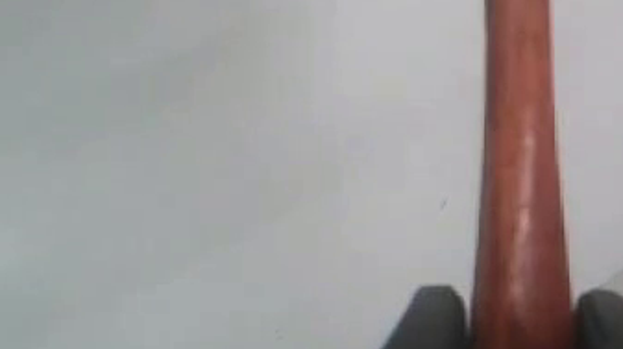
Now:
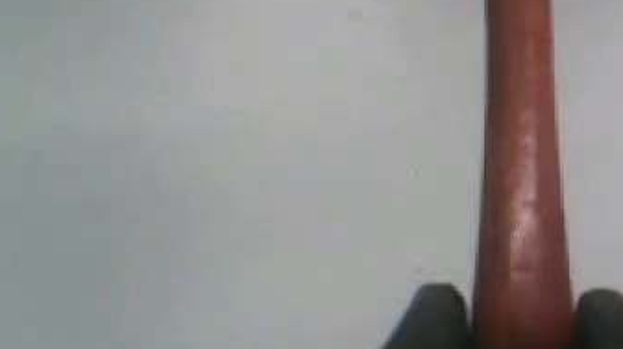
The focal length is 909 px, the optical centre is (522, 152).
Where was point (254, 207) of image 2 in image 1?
out of view
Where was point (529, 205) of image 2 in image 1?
moved
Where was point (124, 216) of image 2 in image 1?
out of view
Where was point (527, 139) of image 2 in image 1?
moved
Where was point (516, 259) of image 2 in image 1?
moved
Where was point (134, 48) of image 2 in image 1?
out of view
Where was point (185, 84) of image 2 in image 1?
out of view
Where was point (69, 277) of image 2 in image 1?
out of view
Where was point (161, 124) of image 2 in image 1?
out of view
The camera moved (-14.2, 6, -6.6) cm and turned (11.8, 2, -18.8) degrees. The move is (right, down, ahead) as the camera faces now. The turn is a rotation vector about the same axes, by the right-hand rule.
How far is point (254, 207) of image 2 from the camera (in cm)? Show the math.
In image 1: out of view, so can't triangulate
Estimated depth ≈ 32.7 cm
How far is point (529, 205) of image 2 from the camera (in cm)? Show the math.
In image 1: it moved, so can't triangulate
Estimated depth ≈ 10.7 cm
